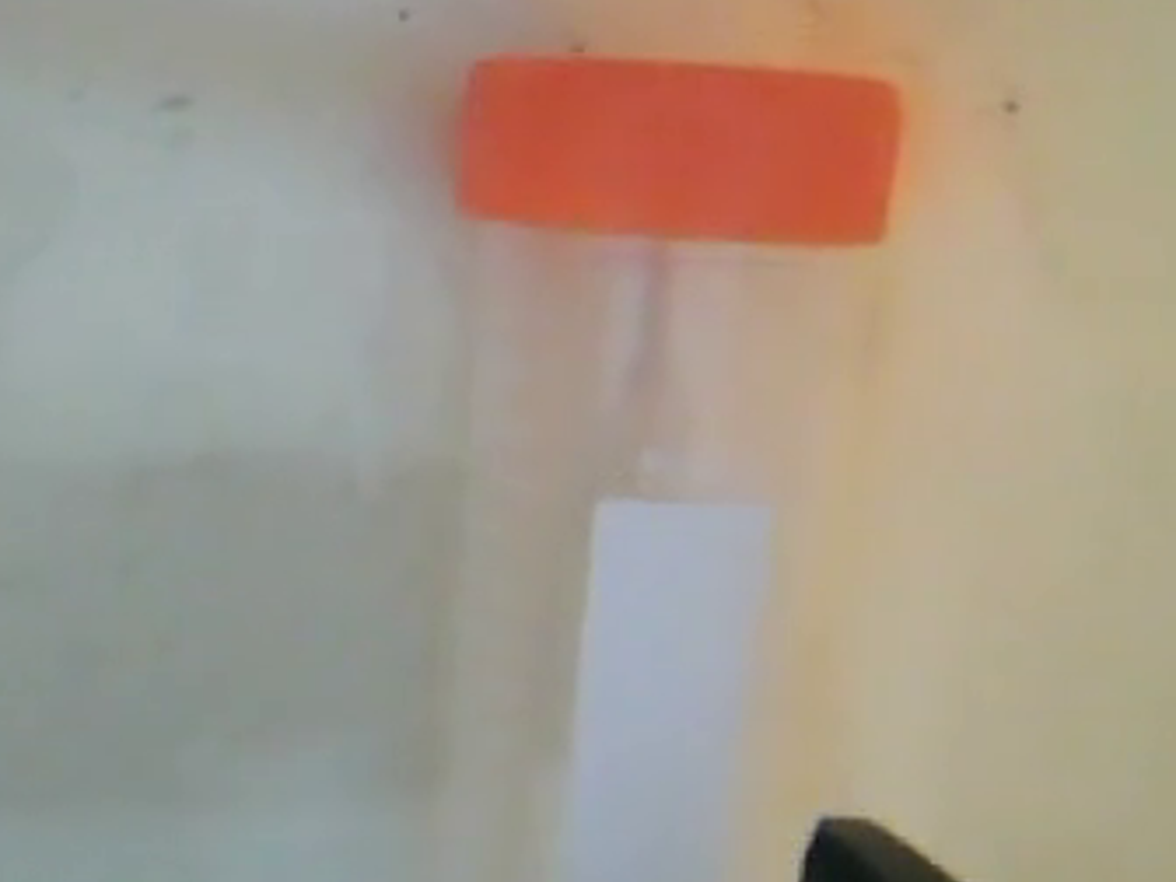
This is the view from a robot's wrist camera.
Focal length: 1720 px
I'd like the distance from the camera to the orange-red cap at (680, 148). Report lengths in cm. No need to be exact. Somewhere near 13 cm.
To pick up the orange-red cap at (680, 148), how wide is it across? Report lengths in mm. It's about 13 mm across.
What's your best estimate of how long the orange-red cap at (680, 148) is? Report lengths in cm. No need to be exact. About 3 cm.
